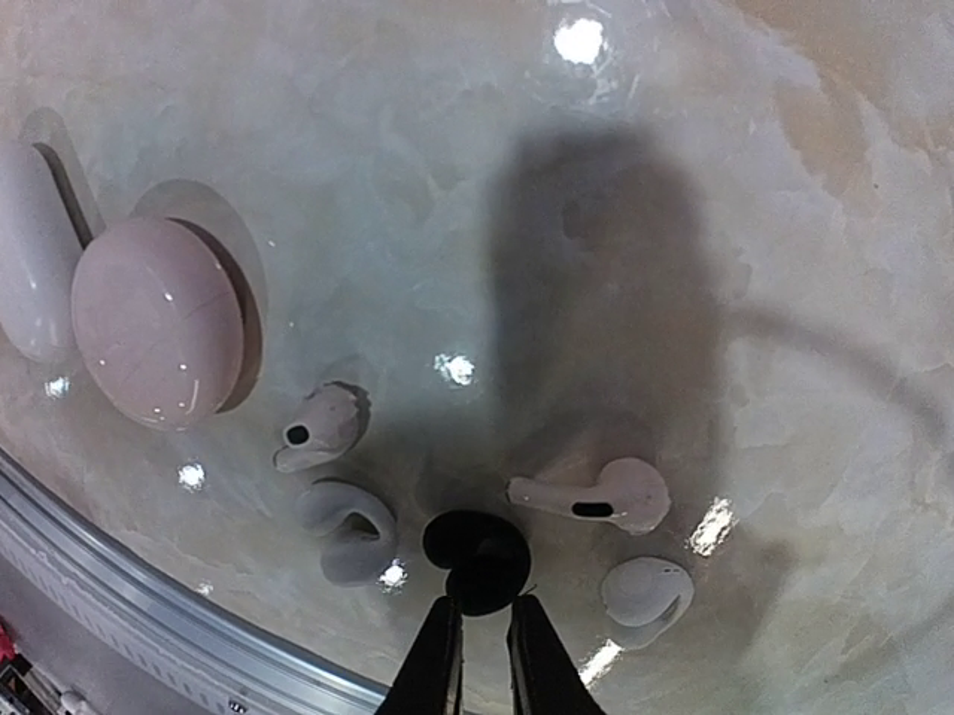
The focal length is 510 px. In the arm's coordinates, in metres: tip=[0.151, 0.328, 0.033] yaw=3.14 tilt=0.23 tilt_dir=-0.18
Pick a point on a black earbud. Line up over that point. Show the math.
Black earbud: at (474, 545)
Spot straight below the gripper: (498, 568)
Gap right in the image ≈ -0.006 m
Gap up in the image ≈ 0.004 m
Image right, in the arm's axes = (cos(yaw), sin(yaw)) = (cos(3.14), sin(3.14)) = (-1.000, 0.002)
Image up, in the arm's axes = (-sin(yaw), cos(yaw)) = (-0.002, -1.000)
Move = gap right × image right + gap up × image up = -0.006 × (-1.000, 0.002) + 0.004 × (-0.002, -1.000) = (0.006, -0.004) m
Goal = tip + move = (0.151, 0.328) + (0.006, -0.004) = (0.157, 0.324) m
Length of the move = √(0.006² + (-0.004)²) = 0.007 m
Already lined up (within 0.02 m)? 0.007 < 0.02, so yes
